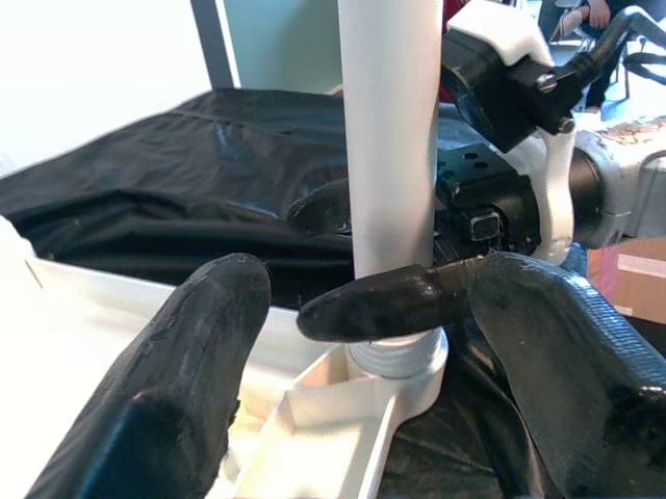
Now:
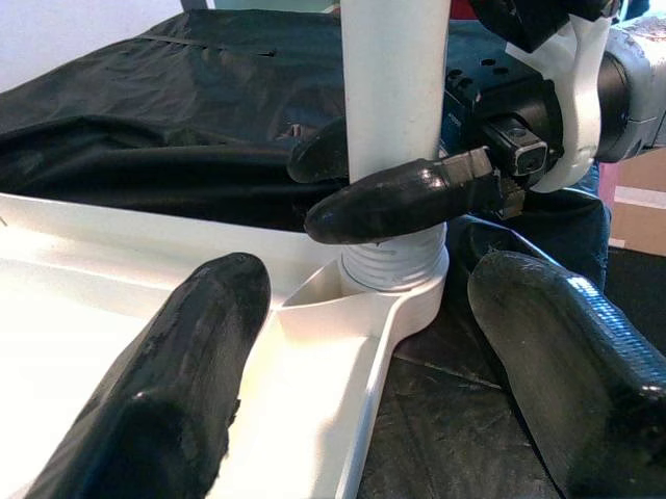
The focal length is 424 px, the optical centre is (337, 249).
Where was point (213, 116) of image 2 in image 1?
[234, 190]
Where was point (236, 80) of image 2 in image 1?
[256, 156]
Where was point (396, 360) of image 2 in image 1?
[397, 439]
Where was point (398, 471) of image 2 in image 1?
out of view
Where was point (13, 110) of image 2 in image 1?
[54, 178]
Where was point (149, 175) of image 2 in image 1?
[172, 246]
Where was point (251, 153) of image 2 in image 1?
[267, 230]
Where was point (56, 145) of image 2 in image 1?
[91, 214]
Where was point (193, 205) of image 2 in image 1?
hidden
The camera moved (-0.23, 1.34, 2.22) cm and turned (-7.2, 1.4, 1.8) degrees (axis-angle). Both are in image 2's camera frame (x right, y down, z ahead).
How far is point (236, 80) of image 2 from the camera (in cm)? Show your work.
In image 1: (256, 156)
Lens distortion: small
Without the rotation = (256, 156) rotated by (7.2, -1.4, -1.8) degrees = (238, 101)
Shift in y = 101 − 80 = 21 px
Pixels from centre = 101 − 249 = -148 px
Depth = (focal length × move down − pixels from centre × move ahead) / shift = (424 × 1.34 − (-148) × 2.22) / 21 = (568.16 − (-328.56)) / 21 = 896.72 / 21 = 42.7 cm
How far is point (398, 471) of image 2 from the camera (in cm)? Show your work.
In image 1: out of view, so can't triangulate
Depth ≈ 16.1 cm
